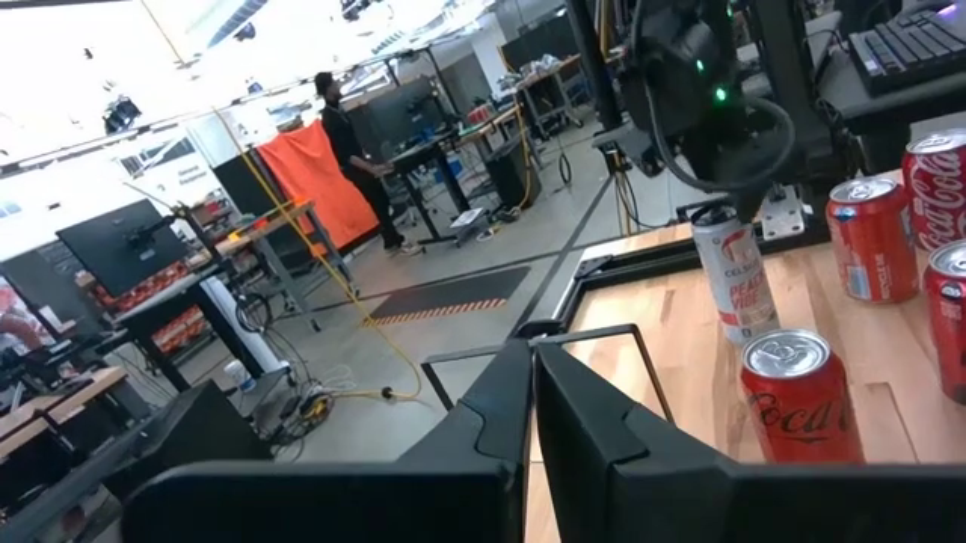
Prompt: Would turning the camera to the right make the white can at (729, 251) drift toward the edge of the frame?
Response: no

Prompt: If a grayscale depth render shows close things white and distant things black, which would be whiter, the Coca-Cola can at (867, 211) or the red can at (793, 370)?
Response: the red can

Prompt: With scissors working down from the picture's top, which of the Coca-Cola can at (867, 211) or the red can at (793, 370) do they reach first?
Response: the Coca-Cola can

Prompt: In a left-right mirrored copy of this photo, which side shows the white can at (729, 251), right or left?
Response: left

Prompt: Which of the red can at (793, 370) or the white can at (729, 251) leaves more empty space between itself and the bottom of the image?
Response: the white can

